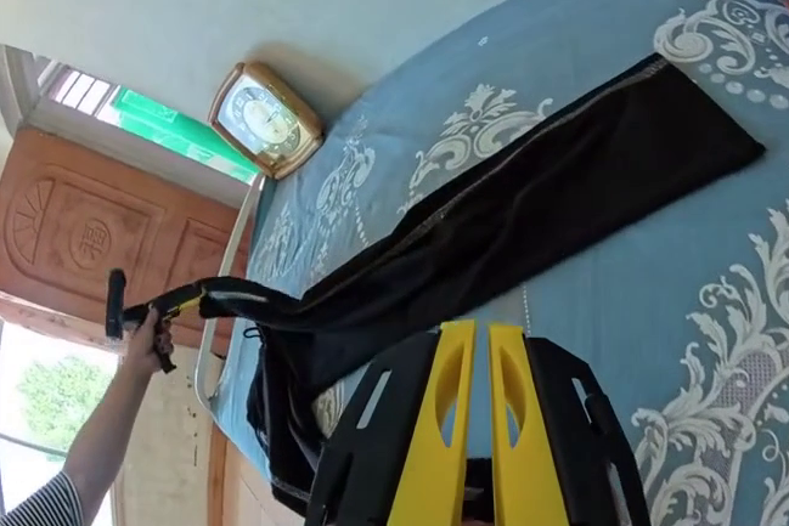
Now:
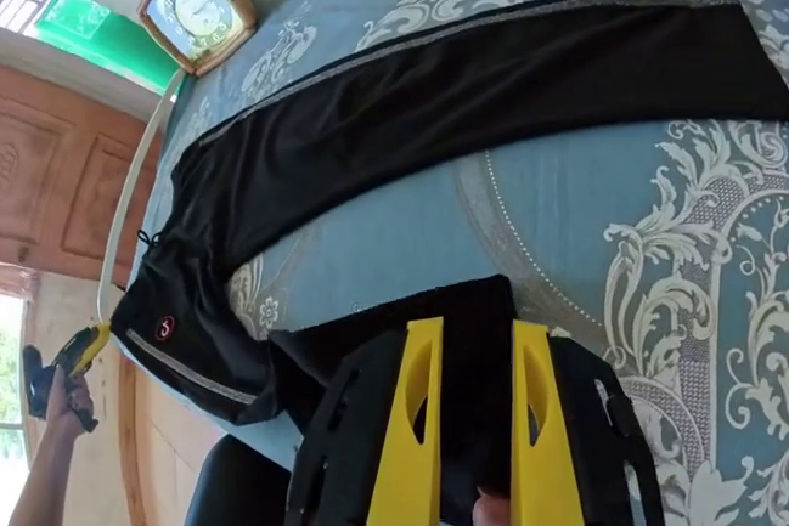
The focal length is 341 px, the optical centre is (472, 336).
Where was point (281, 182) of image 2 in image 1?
[355, 321]
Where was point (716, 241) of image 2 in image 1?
[741, 425]
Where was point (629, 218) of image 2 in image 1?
[656, 399]
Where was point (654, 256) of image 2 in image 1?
[678, 443]
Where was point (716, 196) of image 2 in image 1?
[746, 374]
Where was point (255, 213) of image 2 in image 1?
[335, 345]
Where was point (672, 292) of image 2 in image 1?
[692, 478]
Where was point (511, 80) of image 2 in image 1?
[548, 243]
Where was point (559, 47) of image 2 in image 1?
[593, 199]
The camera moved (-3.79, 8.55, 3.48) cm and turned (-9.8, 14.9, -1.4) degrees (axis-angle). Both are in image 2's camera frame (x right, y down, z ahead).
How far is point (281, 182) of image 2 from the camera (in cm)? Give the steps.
In image 1: (355, 321)
Lens distortion: too large to triangulate
Depth: about 34.6 cm
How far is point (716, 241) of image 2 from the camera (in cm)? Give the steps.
In image 1: (741, 425)
Lens distortion: too large to triangulate
Depth: about 17.8 cm
